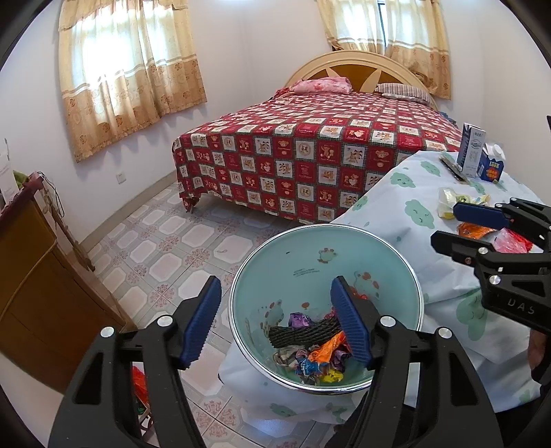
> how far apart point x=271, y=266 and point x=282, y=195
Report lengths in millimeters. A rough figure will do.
716 mm
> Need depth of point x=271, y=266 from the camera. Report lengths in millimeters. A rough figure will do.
299 mm
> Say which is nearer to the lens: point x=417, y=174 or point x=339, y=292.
point x=339, y=292
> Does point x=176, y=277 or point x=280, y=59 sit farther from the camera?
point x=280, y=59
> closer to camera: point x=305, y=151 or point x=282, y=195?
point x=305, y=151
